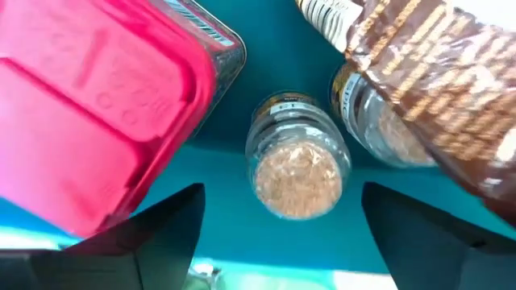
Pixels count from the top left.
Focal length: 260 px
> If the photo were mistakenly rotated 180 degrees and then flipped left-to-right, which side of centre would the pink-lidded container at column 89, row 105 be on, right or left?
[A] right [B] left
[B]
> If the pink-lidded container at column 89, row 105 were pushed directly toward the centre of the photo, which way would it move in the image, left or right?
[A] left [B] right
[B]
